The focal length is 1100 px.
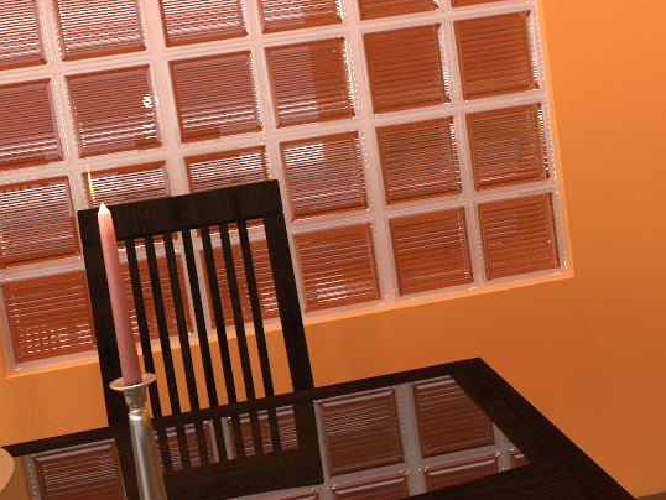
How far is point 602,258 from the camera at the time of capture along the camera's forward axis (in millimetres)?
2139

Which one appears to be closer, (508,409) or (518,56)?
(508,409)

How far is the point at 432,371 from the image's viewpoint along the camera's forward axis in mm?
1302

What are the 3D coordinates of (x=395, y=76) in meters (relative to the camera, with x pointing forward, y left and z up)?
(2.04, -0.12, 0.33)

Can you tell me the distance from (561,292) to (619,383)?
223 mm

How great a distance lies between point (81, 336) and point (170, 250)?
1.90ft

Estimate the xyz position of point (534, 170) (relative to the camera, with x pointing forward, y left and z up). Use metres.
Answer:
(2.11, -0.39, 0.15)

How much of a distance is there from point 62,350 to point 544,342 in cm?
92

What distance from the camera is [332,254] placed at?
208cm

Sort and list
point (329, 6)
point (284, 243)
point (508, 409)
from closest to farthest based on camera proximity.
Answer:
point (508, 409), point (284, 243), point (329, 6)

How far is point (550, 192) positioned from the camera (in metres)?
2.11

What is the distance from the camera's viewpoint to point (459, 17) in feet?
6.69

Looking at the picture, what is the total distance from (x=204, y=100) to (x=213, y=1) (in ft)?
0.59

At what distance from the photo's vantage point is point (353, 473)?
1.03 metres

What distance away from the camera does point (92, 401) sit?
204 cm

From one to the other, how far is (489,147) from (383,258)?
0.96 ft

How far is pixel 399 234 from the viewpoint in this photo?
2.09 meters

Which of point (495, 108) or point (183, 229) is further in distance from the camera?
point (495, 108)

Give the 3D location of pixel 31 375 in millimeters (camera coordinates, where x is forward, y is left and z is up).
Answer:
(2019, 547, -227)

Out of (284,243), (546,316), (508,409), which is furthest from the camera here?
(546,316)

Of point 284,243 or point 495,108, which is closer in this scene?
point 284,243

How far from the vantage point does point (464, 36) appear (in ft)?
6.73

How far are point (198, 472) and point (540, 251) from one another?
120cm
